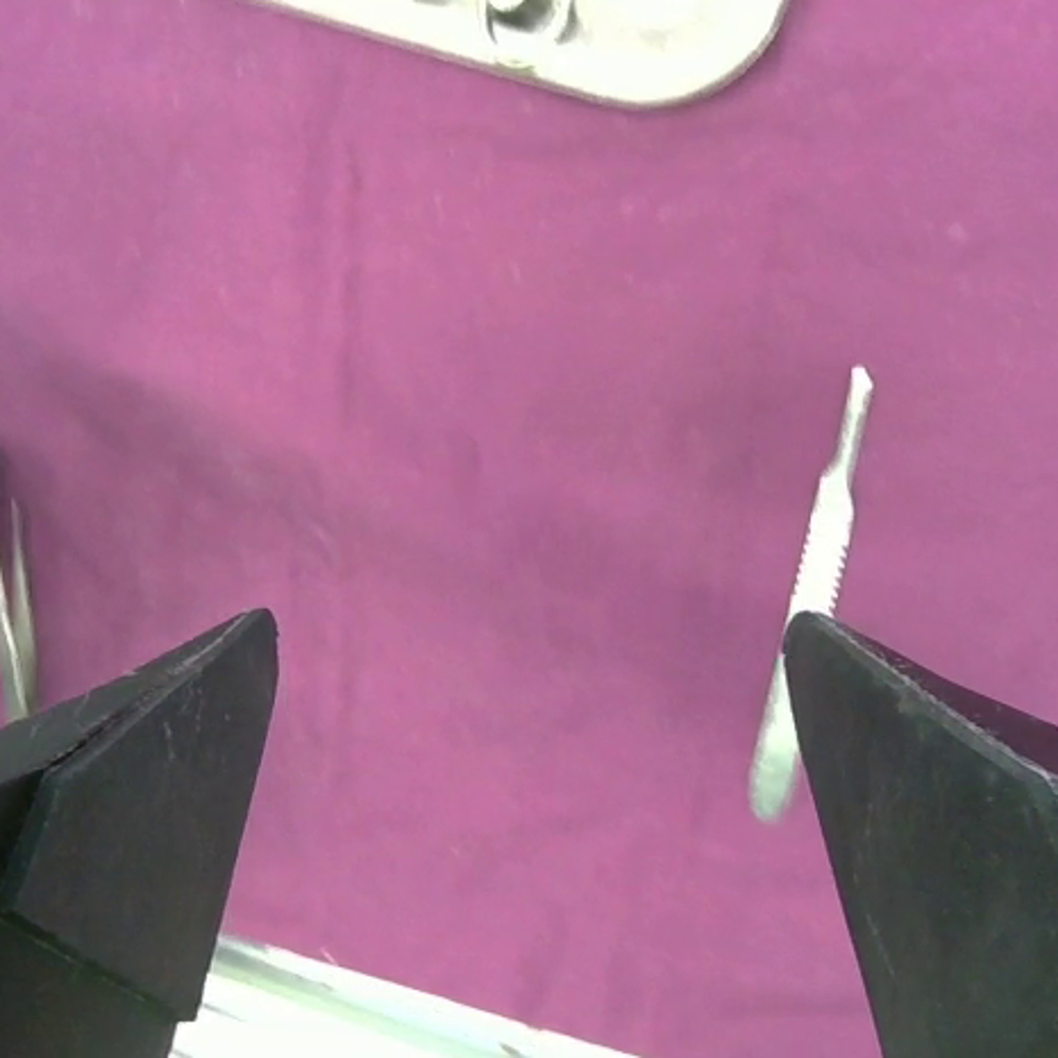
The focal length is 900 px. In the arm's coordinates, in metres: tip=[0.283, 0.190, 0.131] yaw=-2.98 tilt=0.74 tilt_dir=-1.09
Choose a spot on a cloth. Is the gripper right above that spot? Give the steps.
Cloth: pixel (416, 355)
Where the gripper would land: (647, 517)
Offset right in the picture ≈ -0.070 m
Offset up in the picture ≈ 0.047 m
Picture right, in the arm's axes = (cos(yaw), sin(yaw)) = (cos(-2.98), sin(-2.98)) = (-0.987, -0.161)
Picture up, in the arm's axes = (-sin(yaw), cos(yaw)) = (0.161, -0.987)
Move = offset right · picture right + offset up · picture up = -0.070 · (-0.987, -0.161) + 0.047 · (0.161, -0.987) = (0.077, -0.035) m
Target = tip + move = (0.283, 0.190) + (0.077, -0.035) = (0.360, 0.155) m
Length of the move = √(0.077² + (-0.035)²) = 0.085 m
Lined up (within 0.02 m)? 0.085 ≥ 0.02, so no
